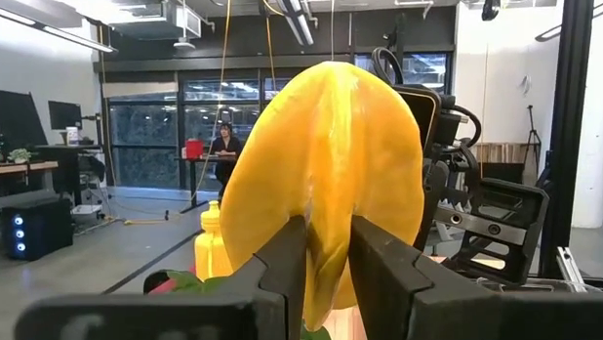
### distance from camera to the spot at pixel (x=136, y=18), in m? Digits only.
4.306

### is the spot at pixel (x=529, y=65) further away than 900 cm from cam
Nope.

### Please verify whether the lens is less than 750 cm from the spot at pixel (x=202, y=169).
Yep.

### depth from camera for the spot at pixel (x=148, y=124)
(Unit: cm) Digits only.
512.2

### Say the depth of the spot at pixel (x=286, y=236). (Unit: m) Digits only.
0.086

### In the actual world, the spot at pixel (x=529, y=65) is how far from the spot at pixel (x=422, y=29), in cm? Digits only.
145.2

